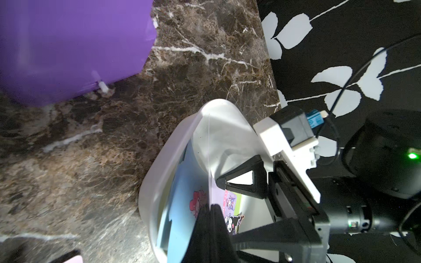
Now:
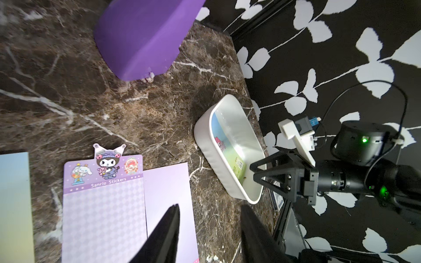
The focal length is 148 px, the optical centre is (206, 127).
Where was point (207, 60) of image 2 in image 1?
[218, 39]
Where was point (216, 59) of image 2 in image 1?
[233, 35]
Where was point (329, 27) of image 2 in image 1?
out of view
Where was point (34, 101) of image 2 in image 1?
out of view
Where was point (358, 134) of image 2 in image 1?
moved
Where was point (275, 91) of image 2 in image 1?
[314, 80]
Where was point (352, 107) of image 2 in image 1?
out of view
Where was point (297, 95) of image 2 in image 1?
[348, 87]
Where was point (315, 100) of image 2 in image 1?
[376, 97]
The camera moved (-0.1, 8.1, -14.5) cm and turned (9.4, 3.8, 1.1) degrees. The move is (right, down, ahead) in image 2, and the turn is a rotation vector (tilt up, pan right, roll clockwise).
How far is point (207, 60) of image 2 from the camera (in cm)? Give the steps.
In image 1: (218, 39)
Lens distortion: small, but non-square pixels can throw off triangulation
Depth ≈ 45.8 cm
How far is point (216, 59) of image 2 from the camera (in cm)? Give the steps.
In image 1: (233, 35)
Lens distortion: small, but non-square pixels can throw off triangulation
Depth ≈ 50.1 cm
